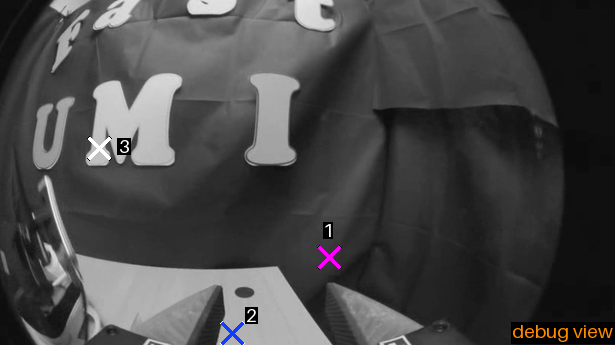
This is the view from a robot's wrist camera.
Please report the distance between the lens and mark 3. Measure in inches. about 23.0 inches
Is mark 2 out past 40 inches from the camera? no
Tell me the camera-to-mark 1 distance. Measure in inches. about 35.5 inches
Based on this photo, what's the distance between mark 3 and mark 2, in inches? about 29.1 inches
